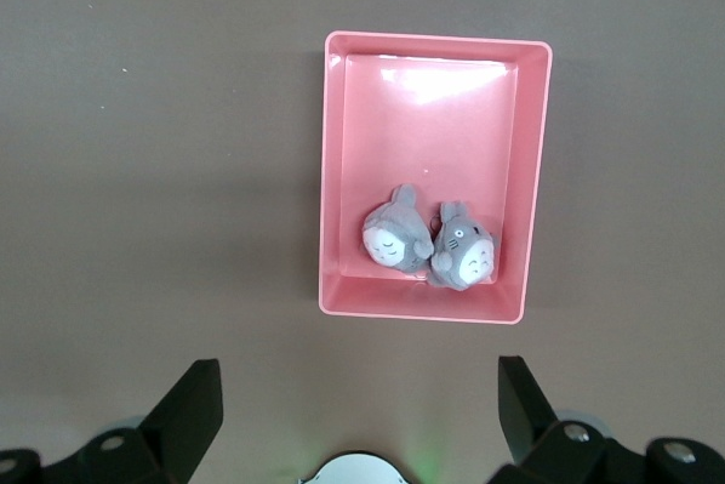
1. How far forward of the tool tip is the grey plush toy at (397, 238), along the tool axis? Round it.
0.39 meters
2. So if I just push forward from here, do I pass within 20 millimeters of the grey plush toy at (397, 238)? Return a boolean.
False
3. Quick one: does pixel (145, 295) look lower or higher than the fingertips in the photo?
Higher
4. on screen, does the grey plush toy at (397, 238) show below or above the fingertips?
Above
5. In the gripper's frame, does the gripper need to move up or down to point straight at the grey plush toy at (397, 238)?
Down
